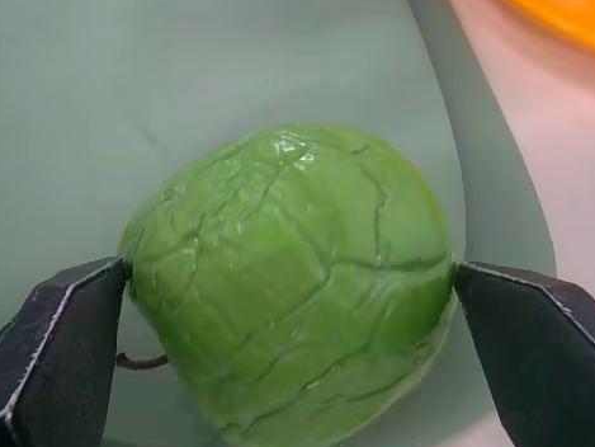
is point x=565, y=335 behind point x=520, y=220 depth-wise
no
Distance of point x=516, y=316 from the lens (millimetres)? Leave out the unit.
82
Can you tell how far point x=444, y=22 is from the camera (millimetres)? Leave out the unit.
191
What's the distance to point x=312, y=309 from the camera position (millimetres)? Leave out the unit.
81
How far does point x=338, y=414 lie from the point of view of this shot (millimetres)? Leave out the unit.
88
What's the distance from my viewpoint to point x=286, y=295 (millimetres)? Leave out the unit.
81
